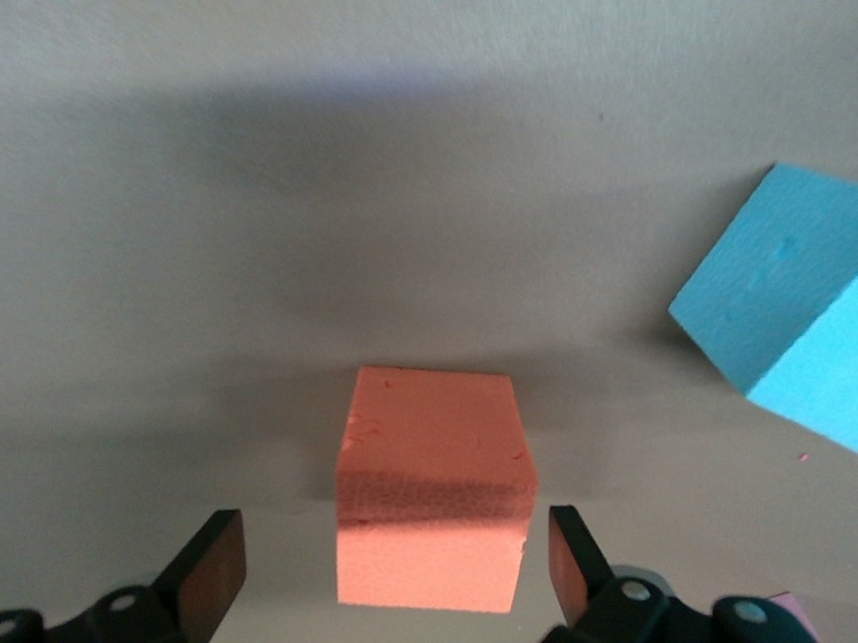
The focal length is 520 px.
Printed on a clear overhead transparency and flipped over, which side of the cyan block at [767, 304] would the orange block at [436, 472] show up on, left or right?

Right

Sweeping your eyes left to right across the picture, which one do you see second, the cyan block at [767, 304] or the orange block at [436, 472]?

The cyan block

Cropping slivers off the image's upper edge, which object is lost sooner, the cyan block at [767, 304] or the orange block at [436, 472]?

The cyan block

